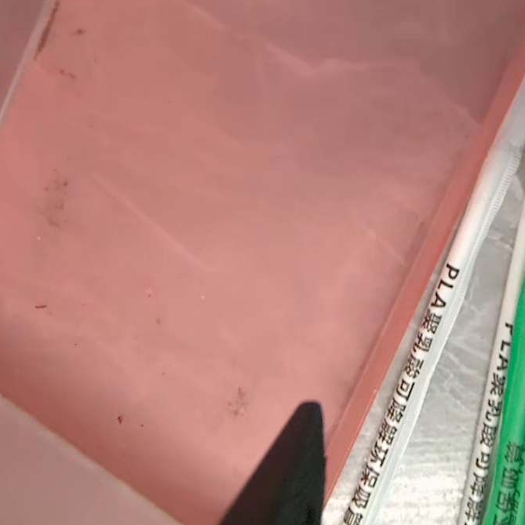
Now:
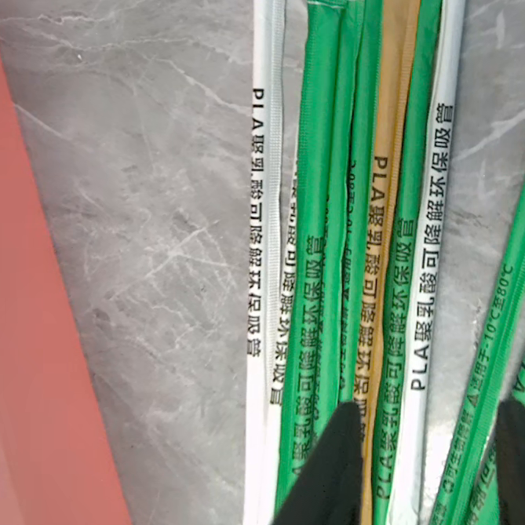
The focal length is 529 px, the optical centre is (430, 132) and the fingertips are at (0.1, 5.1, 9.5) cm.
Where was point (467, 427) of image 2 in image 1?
out of view
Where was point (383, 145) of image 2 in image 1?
out of view
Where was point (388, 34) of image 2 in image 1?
out of view
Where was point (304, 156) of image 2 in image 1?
[514, 354]
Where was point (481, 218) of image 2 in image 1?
out of view
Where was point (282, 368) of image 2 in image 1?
out of view
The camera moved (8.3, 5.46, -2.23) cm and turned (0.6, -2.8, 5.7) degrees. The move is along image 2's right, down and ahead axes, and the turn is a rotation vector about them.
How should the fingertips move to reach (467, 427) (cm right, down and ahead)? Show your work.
Same point in image 1: out of view, so can't triangulate
Estimated depth ~ 17.6 cm
Right of the camera ~ 1.2 cm
Down from the camera ~ 9.2 cm
Offset = (right, down, depth) - fingertips = (1.2, 9.2, 17.6) - (0.1, 5.1, 9.5) = (1.1, 4.1, 8.1) cm
Is that point where the fingertips would close? no
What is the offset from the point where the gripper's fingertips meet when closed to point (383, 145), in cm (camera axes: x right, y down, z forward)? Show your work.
Same point in image 1: out of view, so can't triangulate
Estimated depth ~ 17.9 cm
Right of the camera = (x - centre x) * depth / focal length = (383 - 430) * 17.9 / 529 = -1.6 cm
Down from the camera = (y - centre y) * depth / focal length = (145 - 132) * 17.9 / 529 = 0.4 cm
Offset = (right, down, depth) - fingertips = (-1.6, 0.4, 17.9) - (0.1, 5.1, 9.5) = (-1.7, -4.7, 8.4) cm
Is that point where the fingertips would close? no
